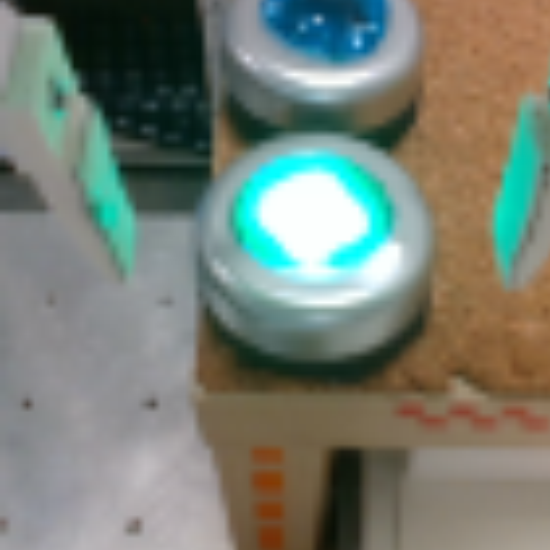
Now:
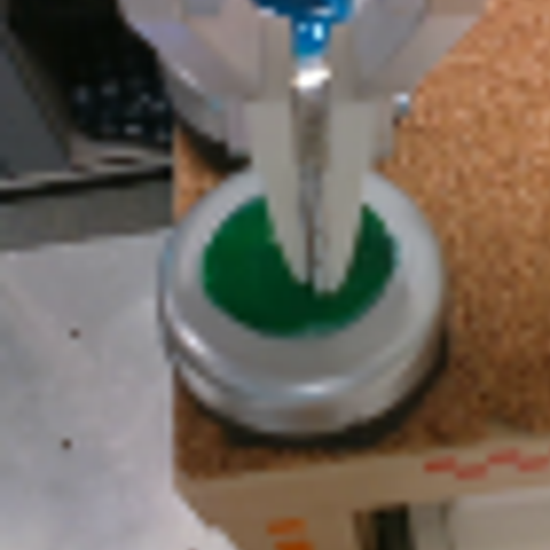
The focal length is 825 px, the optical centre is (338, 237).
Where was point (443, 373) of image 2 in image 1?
[421, 334]
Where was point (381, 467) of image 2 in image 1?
[358, 404]
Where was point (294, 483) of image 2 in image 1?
[284, 409]
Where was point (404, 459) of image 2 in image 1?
[378, 399]
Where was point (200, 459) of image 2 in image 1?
[209, 376]
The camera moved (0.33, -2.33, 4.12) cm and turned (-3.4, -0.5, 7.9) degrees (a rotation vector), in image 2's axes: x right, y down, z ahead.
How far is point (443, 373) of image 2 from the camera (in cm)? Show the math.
Same point in image 1: (421, 334)
Lens distortion: small
With the camera's turn undone = (421, 334) rotated by (3.4, 0.5, -7.9) degrees = (437, 272)
Parallax in y = 272 - 373 = -101 px
Pixels from centre = 272 - 237 = 35 px
Depth = (focal length * move down - pixels from centre * move ahead) / parallax = (825 * (-2.33) - 35 * 4.12) / (-101) = (-1922.25 - 144.2) / (-101) = -2066.45 / (-101) = 20.5 cm
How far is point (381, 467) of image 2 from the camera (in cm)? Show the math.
Same point in image 1: (358, 404)
Lens distortion: small
With the camera's turn undone = (358, 404) rotated by (3.4, 0.5, -7.9) degrees = (384, 349)
Parallax in y = 349 - 467 = -118 px
Pixels from centre = 349 - 237 = 112 px
Depth = (focal length * move down - pixels from centre * move ahead) / parallax = (825 * (-2.33) - 112 * 4.12) / (-118) = (-1922.25 - 461.44) / (-118) = -2383.69 / (-118) = 20.2 cm
